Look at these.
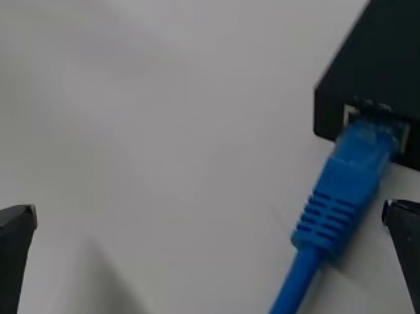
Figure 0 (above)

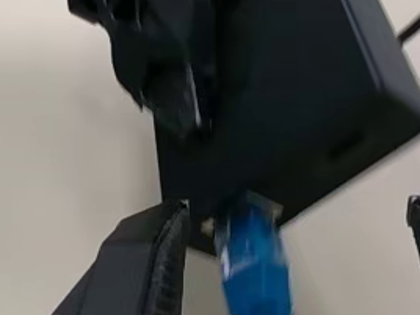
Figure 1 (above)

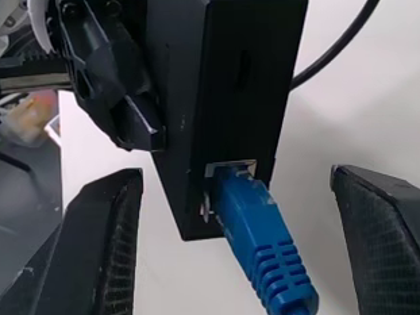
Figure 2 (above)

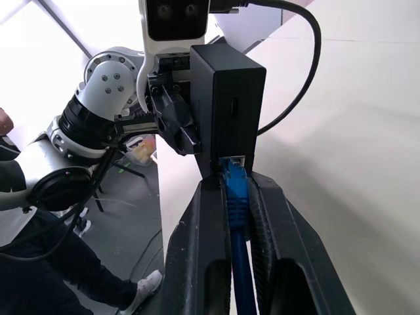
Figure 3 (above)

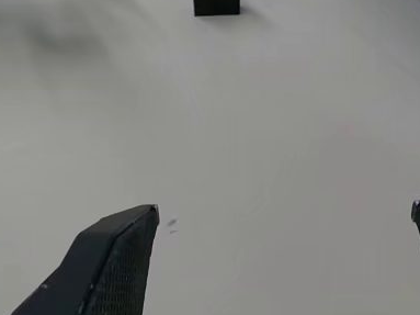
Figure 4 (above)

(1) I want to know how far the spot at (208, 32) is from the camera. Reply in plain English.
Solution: About 0.371 m.
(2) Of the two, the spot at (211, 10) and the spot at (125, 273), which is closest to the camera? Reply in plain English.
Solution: The spot at (125, 273) is the nearer one.
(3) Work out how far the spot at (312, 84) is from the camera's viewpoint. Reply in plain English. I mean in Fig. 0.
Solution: Maybe 0.141 m.
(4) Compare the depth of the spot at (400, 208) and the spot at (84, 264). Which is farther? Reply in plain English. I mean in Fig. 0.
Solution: The spot at (84, 264), by depth.
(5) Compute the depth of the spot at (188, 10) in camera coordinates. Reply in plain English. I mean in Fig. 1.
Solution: Close to 0.140 m.
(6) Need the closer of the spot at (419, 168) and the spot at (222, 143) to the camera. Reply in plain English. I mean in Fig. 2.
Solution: The spot at (222, 143) is nearer.
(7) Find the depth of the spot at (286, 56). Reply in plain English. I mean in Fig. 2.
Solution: The depth is 0.102 m.
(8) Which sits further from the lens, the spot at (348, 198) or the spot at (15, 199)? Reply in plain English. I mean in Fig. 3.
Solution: The spot at (15, 199) is further.
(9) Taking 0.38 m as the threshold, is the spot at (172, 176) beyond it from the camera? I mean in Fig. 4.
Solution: Nope.
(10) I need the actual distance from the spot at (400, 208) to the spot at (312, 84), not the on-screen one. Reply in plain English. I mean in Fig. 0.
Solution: Somewhere around 0.052 m.
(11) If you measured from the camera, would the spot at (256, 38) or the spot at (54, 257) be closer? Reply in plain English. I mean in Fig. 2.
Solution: The spot at (54, 257) is the nearer one.
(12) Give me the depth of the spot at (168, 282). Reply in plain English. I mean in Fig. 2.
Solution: 0.278 m or so.
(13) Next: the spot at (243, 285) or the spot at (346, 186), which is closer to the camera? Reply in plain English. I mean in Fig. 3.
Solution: The closer one is the spot at (243, 285).
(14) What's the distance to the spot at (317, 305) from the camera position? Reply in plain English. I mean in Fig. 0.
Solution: Maybe 0.108 m.
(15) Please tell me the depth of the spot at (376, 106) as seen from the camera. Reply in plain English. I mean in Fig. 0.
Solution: 0.118 m.
